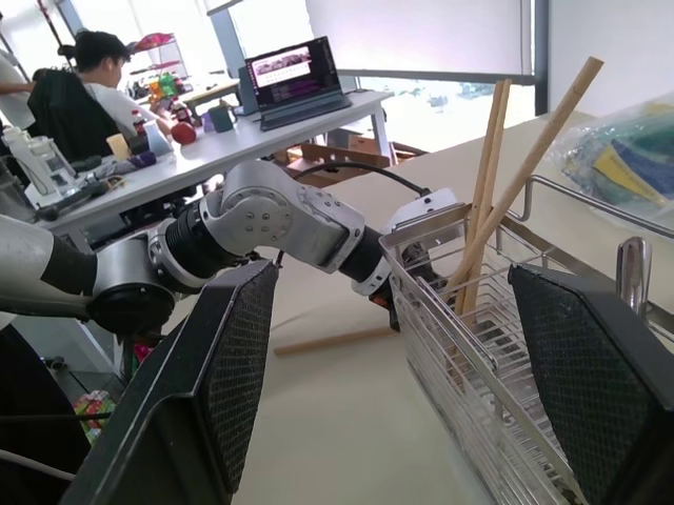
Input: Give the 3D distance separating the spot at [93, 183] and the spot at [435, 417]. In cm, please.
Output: about 119.8 centimetres
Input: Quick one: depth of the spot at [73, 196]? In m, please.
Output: about 1.134 metres
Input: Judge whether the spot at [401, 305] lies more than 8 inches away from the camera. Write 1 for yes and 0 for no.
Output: 1
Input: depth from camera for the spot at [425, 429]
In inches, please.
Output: about 12.6 inches
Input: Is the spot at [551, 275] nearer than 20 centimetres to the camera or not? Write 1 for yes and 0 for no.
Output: 1
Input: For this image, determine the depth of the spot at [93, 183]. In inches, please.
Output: about 46.7 inches
